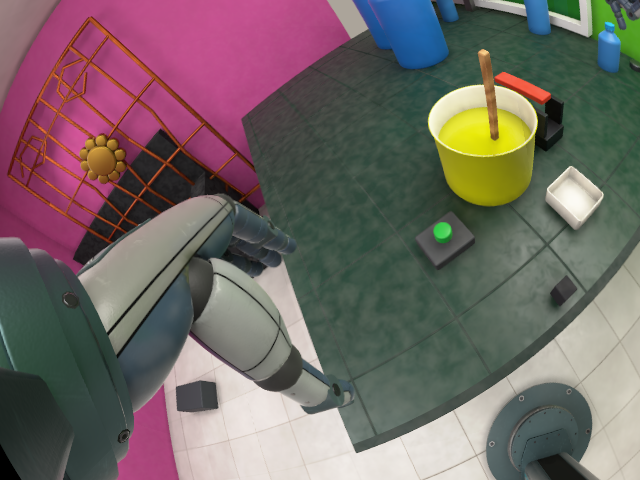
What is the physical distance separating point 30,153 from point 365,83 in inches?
102.55

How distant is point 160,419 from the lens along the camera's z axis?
1.844 metres

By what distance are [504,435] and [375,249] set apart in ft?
3.546

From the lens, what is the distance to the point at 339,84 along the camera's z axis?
128.9 cm

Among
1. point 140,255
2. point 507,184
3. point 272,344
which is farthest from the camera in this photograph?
point 507,184

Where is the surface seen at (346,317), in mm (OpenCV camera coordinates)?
(68, 198, 673)

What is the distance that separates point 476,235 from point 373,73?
3.367ft

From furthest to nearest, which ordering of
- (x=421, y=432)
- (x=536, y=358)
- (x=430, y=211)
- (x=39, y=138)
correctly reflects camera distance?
(x=39, y=138) → (x=421, y=432) → (x=536, y=358) → (x=430, y=211)

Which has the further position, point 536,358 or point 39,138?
point 39,138

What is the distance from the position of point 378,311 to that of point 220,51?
1.883 meters

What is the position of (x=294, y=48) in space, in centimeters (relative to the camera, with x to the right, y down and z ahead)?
(-18.5, -138.8, 162.9)

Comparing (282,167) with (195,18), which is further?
(195,18)

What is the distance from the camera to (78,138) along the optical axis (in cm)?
141.1

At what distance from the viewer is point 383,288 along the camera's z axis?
0.658 metres

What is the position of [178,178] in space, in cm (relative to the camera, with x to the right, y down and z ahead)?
(-113.1, -49.1, 193.6)

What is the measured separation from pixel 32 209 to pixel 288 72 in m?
2.659

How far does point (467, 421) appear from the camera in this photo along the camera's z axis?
3.114ft

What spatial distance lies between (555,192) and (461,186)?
26.6cm

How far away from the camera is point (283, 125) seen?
136.3cm

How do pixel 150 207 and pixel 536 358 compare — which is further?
pixel 150 207

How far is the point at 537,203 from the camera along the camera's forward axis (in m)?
0.522

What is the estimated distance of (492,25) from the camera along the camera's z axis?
36.01 inches

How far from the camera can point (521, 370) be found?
0.926 m
